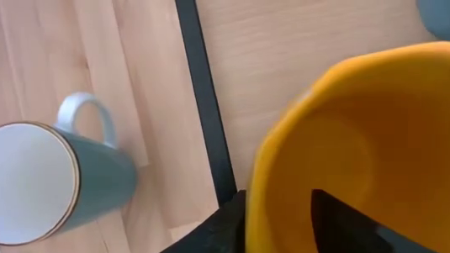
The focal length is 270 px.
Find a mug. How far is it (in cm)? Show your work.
Pixel: (64, 175)
Endpoints: (27, 122), (72, 227)
Size in the image = sqrt((72 - 27)^2 + (227 - 122)^2) = 114 px
Real size ≈ 8.8 cm
Distance from the camera = focal length * real size / size in the image = 270 * 8.8 / 114 = 20.8 cm
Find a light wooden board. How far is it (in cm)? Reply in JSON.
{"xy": [97, 46], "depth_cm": 33.1}
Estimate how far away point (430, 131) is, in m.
0.12
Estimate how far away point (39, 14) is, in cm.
33.3
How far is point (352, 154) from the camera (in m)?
0.15
